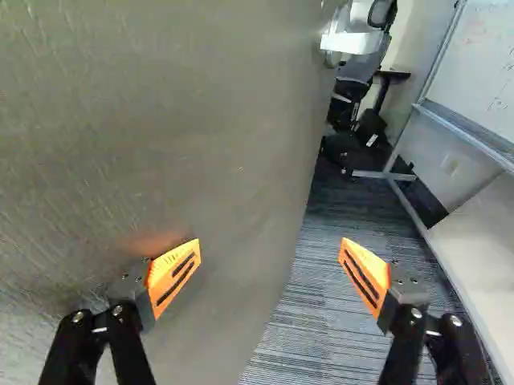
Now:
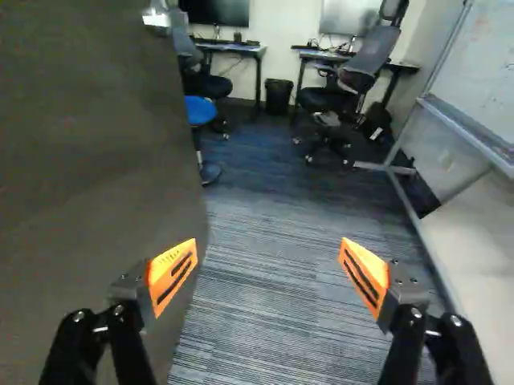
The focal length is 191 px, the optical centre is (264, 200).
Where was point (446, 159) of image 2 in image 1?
[449, 164]
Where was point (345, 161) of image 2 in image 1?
[343, 171]
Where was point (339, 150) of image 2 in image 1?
[336, 159]
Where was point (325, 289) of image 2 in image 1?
[334, 318]
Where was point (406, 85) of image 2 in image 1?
[399, 91]
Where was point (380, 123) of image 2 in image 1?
[374, 129]
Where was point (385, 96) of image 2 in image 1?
[377, 103]
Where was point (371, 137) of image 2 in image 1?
[367, 144]
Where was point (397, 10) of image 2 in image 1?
[386, 17]
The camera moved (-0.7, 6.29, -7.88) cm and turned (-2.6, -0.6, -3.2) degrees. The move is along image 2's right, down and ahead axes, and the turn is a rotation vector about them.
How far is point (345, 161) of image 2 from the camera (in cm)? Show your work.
Same point in image 1: (343, 171)
Lens distortion: small
With the camera's turn undone = (343, 171) rotated by (2.6, 0.6, 3.2) degrees = (348, 167)
Parallax in y = 167 - 161 = 6 px, too small to triangulate
Depth by eye ≈ 188.5 cm
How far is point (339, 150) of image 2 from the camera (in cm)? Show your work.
Same point in image 1: (336, 159)
Lens distortion: small
With the camera's turn undone = (336, 159) rotated by (2.6, 0.6, 3.2) degrees = (342, 154)
Parallax in y = 154 - 150 = 4 px, too small to triangulate
Depth by eye ≈ 201.7 cm
